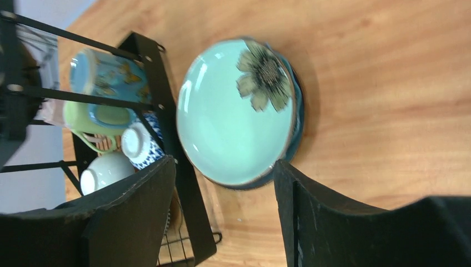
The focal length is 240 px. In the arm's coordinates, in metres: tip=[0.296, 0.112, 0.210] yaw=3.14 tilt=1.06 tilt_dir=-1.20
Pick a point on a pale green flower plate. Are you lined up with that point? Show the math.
Pale green flower plate: pixel (236, 108)
Where the gripper would land if it went straight down: (312, 154)
Gap right in the image ≈ -0.094 m
Gap up in the image ≈ 0.065 m
Image right, in the arm's axes = (cos(yaw), sin(yaw)) = (cos(3.14), sin(3.14)) = (-1.000, 0.002)
Image up, in the arm's axes = (-sin(yaw), cos(yaw)) = (-0.002, -1.000)
Move = gap right × image right + gap up × image up = -0.094 × (-1.000, 0.002) + 0.065 × (-0.002, -1.000) = (0.094, -0.065) m
Goal = tip + move = (0.296, 0.112) + (0.094, -0.065) = (0.390, 0.047) m
Length of the move = √(0.094² + (-0.065)²) = 0.114 m
Lined up (within 0.02 m)? 0.114 ≥ 0.02, so no
